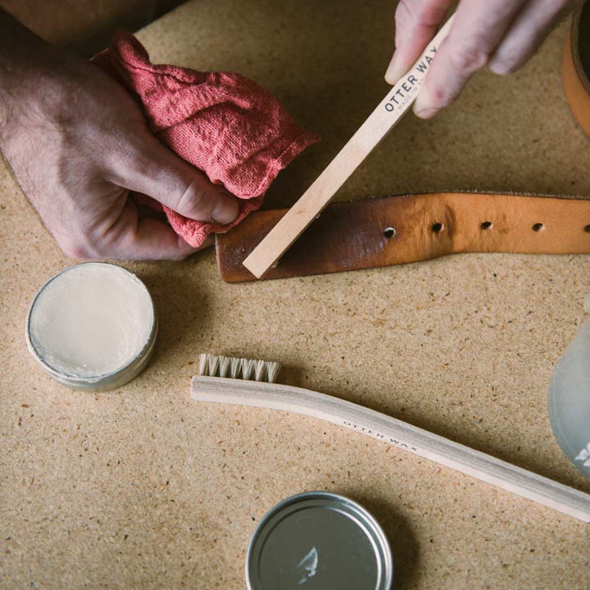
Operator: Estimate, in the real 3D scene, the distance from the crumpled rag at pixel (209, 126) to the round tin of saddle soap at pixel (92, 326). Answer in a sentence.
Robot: The distance is about 119mm.
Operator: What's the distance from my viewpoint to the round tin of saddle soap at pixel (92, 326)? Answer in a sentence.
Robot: It's about 509mm away.
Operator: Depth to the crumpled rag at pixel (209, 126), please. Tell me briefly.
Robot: Approximately 501mm.
